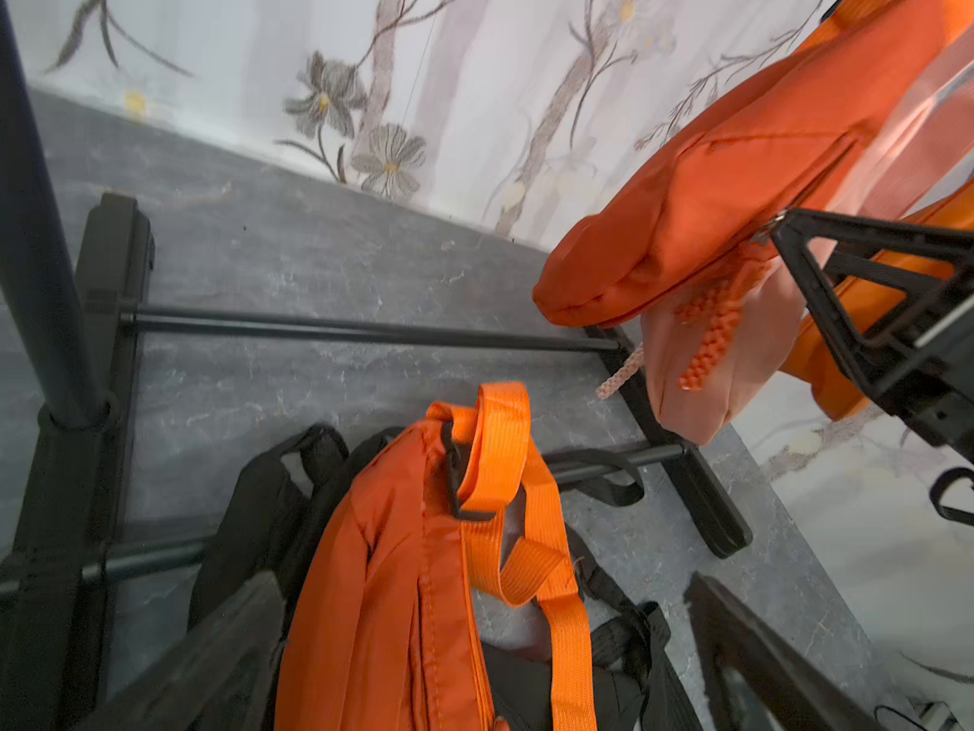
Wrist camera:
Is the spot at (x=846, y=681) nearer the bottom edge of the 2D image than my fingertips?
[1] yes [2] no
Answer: [1] yes
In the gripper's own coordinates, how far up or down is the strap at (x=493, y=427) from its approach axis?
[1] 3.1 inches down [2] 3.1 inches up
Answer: [1] 3.1 inches down
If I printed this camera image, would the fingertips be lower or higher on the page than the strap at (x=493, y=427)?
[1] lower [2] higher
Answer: [1] lower
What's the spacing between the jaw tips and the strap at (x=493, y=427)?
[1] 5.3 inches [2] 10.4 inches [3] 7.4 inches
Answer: [3] 7.4 inches
